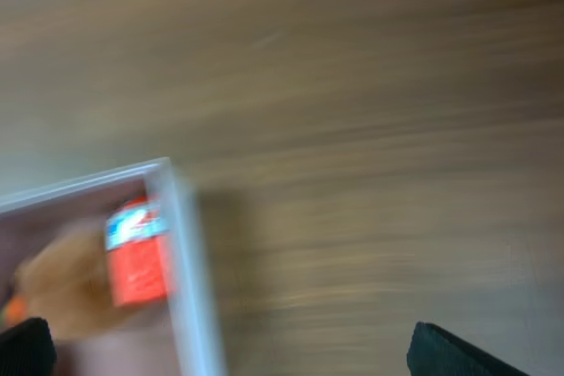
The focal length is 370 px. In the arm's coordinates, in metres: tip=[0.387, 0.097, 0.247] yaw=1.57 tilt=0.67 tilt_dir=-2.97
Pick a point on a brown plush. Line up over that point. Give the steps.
Brown plush: at (63, 278)
Where the gripper would land: (268, 304)
Error right in the picture ~ -0.161 m
Error up in the picture ~ 0.021 m
Picture right, in the arm's axes = (cos(yaw), sin(yaw)) = (cos(1.57), sin(1.57)) = (0.001, 1.000)
Picture up, in the arm's axes = (-sin(yaw), cos(yaw)) = (-1.000, 0.001)
Move = error right * picture right + error up * picture up = -0.161 * (0.001, 1.000) + 0.021 * (-1.000, 0.001) = (-0.021, -0.161) m
Goal = tip + move = (0.387, 0.097) + (-0.021, -0.161) = (0.366, -0.064) m
Length of the move = sqrt((-0.021)**2 + (-0.161)**2) = 0.162 m
Lined up already (within 0.02 m)? 0.162 >= 0.02, so no
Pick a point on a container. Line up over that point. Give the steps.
Container: at (150, 365)
Where the gripper would land: (268, 304)
Error right in the picture ~ -0.112 m
Error up in the picture ~ -0.057 m
Picture right, in the arm's axes = (cos(yaw), sin(yaw)) = (cos(1.57), sin(1.57)) = (0.001, 1.000)
Picture up, in the arm's axes = (-sin(yaw), cos(yaw)) = (-1.000, 0.001)
Move = error right * picture right + error up * picture up = -0.112 * (0.001, 1.000) + (-0.057) * (-1.000, 0.001) = (0.057, -0.112) m
Goal = tip + move = (0.387, 0.097) + (0.057, -0.112) = (0.444, -0.015) m
Length of the move = sqrt(0.057**2 + (-0.112)**2) = 0.126 m
Lined up already (within 0.02 m)? 0.126 >= 0.02, so no
